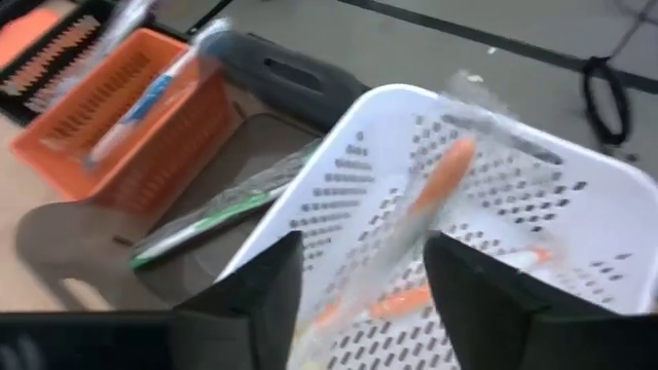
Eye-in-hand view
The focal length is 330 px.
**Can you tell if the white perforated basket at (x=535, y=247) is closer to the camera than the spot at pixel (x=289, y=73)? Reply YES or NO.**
YES

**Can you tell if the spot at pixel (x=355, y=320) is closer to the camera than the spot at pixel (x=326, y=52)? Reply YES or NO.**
YES

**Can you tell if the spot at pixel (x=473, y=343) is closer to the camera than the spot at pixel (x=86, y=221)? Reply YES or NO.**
YES

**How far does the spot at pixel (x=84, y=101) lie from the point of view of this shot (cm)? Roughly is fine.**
29 cm

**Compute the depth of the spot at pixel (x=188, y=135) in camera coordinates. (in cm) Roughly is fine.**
27 cm

